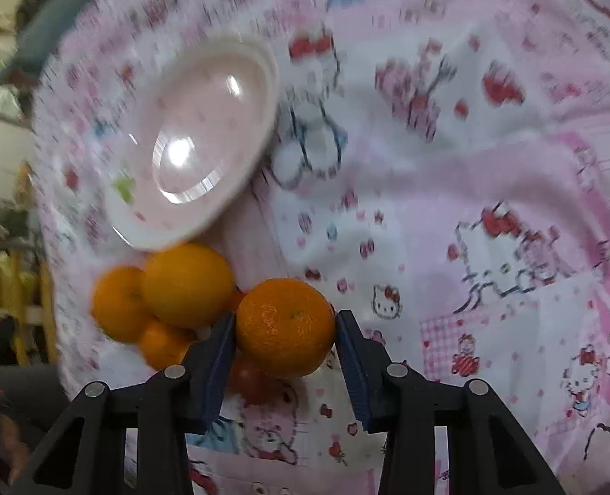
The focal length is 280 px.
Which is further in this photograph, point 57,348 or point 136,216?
point 57,348

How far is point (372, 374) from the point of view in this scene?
7.6 centimetres

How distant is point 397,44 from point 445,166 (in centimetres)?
8.9

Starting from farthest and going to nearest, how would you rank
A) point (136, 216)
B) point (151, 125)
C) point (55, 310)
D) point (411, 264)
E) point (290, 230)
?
point (55, 310), point (151, 125), point (136, 216), point (290, 230), point (411, 264)

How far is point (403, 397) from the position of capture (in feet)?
0.21

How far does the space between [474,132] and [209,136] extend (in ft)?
0.64

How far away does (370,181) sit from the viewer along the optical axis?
0.508 feet

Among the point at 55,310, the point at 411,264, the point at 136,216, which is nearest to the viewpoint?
the point at 411,264

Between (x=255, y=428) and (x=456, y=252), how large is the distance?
0.16 meters

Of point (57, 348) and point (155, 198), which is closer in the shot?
point (155, 198)

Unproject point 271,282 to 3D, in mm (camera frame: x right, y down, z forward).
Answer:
(-14, 15, 122)

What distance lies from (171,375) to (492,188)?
171mm

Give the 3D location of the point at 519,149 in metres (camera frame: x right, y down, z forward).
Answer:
(0.124, -0.055, 0.120)

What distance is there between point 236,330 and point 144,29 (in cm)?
44.4

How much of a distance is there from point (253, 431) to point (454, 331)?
0.455 feet

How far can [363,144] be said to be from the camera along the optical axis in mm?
153

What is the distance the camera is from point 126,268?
7.52 inches

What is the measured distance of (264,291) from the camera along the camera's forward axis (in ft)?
0.38

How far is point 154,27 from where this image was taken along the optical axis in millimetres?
269

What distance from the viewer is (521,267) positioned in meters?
0.12

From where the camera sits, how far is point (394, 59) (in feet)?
0.47

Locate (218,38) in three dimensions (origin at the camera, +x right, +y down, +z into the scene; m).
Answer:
(-0.074, -0.190, 0.194)
